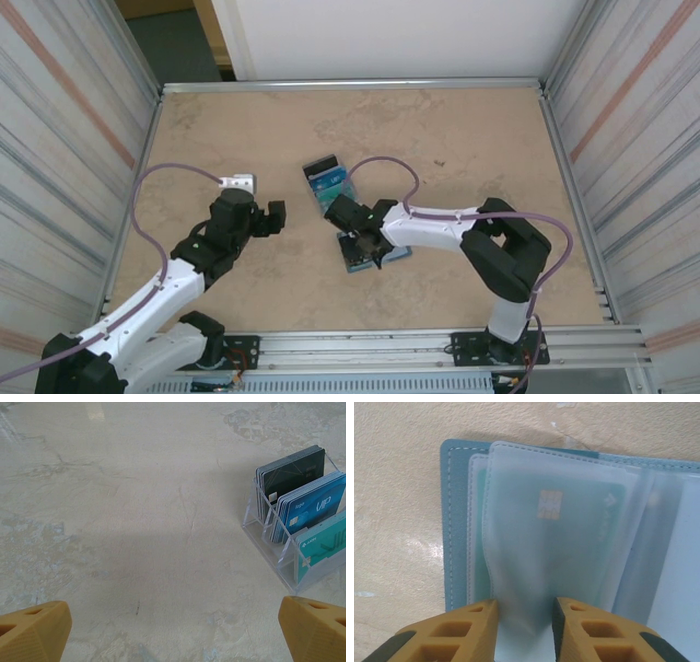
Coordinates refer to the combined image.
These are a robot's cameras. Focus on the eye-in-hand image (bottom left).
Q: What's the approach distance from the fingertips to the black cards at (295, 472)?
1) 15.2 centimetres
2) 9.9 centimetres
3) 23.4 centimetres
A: 1)
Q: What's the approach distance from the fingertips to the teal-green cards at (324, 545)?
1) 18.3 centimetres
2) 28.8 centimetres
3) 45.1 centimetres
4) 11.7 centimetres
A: 4)
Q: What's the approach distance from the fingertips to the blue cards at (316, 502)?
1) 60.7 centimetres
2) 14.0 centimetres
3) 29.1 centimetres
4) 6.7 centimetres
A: 2)
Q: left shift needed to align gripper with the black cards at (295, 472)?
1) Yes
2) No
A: 2)
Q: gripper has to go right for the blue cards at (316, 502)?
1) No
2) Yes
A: 2)
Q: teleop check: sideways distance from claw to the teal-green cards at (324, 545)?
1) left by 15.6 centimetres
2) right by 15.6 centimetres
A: 2)
